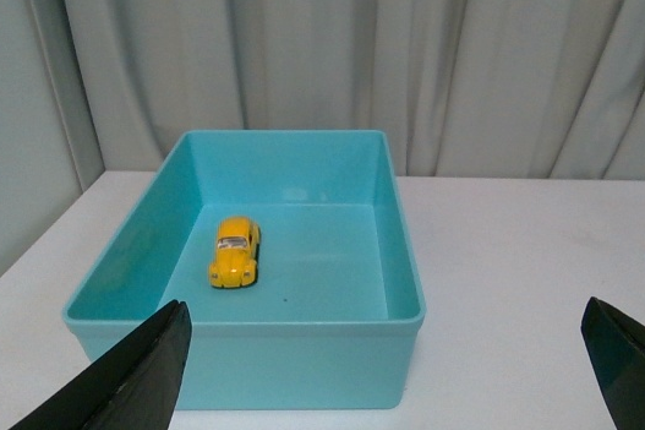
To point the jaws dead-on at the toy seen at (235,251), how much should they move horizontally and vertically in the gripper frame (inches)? left by 4.1, down by 8.3
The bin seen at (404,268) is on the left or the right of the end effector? right
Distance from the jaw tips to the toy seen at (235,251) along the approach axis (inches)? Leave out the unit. 12.2
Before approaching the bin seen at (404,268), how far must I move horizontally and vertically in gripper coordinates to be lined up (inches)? right by 1.7, down by 6.1
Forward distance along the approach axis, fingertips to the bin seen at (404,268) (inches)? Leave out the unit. 8.3
